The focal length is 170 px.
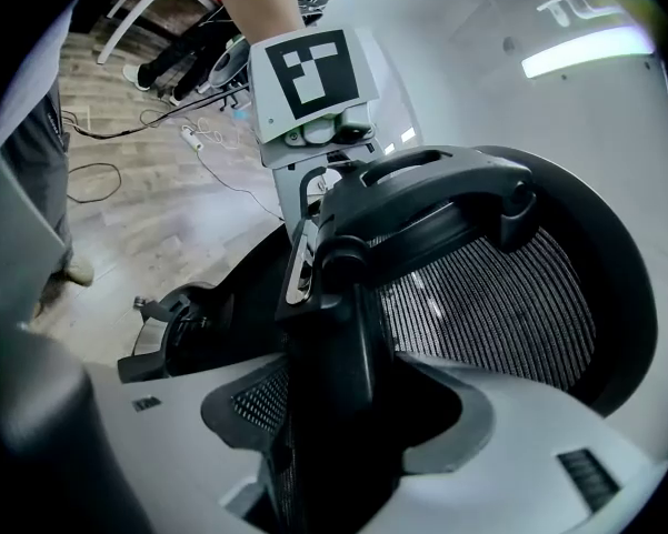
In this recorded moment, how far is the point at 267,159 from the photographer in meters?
0.126

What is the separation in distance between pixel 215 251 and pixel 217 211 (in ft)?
1.491

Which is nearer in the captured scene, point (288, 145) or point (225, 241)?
point (288, 145)

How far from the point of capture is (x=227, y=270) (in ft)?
4.913

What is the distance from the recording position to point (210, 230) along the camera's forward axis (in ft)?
4.566

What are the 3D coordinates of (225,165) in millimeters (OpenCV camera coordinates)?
(-1353, -1253, 1693)

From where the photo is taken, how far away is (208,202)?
1.404 meters

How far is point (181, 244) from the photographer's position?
3.537 feet

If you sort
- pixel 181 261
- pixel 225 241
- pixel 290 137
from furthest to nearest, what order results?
pixel 225 241
pixel 181 261
pixel 290 137

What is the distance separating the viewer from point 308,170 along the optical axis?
0.471 feet

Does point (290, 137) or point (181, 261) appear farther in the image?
point (181, 261)

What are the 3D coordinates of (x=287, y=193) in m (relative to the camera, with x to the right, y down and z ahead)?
(-0.045, -0.070, 0.150)

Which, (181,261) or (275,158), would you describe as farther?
(181,261)

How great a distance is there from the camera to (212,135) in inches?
58.96

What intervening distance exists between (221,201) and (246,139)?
1.541m

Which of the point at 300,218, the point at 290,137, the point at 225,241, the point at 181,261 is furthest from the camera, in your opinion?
the point at 225,241

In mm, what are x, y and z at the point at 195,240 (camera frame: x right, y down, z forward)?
(-1199, -232, 1207)

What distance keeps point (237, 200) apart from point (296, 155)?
2190 mm

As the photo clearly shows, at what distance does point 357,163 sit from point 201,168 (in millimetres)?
2063

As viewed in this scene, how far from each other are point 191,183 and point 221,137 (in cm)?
104.2

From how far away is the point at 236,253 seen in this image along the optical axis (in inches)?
65.45

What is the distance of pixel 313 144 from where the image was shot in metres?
0.128

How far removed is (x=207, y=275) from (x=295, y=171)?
155.8cm
